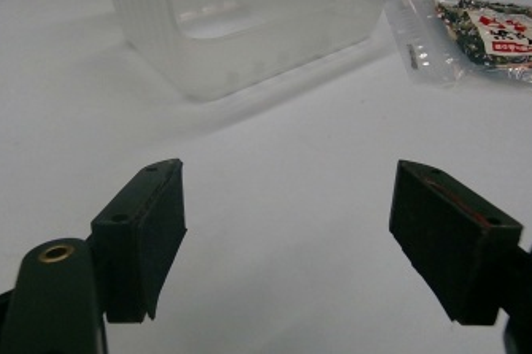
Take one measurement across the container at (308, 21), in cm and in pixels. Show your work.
Real size ≈ 21.8 cm
Opposite edges: (126, 36), (366, 36)
Size in pixels = 366 − 126 = 240 px
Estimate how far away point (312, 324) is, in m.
0.154
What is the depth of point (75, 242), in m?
0.069
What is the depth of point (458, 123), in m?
0.264
